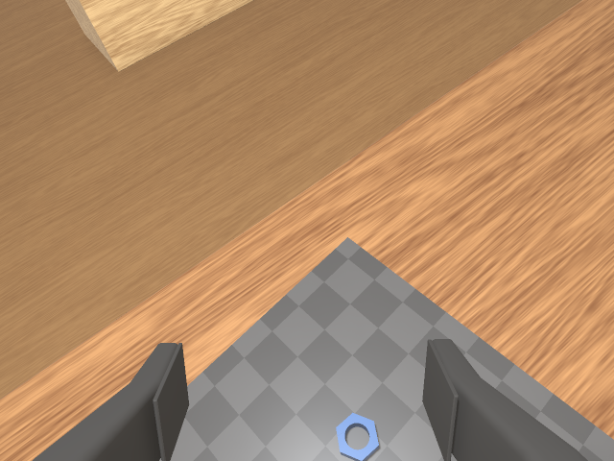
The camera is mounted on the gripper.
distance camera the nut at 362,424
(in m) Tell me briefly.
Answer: Close to 0.381 m.
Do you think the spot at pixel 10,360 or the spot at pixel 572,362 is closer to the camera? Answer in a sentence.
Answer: The spot at pixel 572,362 is closest.
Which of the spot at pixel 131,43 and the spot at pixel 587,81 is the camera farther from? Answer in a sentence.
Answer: My answer is the spot at pixel 131,43.
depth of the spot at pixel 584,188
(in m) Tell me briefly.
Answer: Estimated at 0.502 m.
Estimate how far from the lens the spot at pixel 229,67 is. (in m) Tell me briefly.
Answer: Looks like 1.763 m.
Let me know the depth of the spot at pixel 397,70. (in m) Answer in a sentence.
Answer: It's about 1.638 m away.
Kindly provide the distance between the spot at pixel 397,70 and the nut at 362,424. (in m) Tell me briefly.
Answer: Best guess: 1.480 m.
